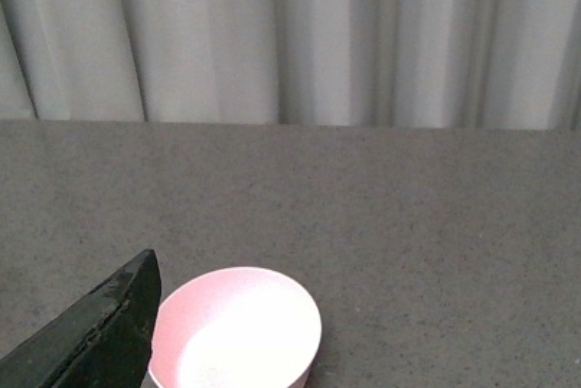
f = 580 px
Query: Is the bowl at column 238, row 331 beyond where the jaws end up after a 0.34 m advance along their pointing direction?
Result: no
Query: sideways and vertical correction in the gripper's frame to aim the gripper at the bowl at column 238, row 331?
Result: Move 85 mm left and 286 mm down.
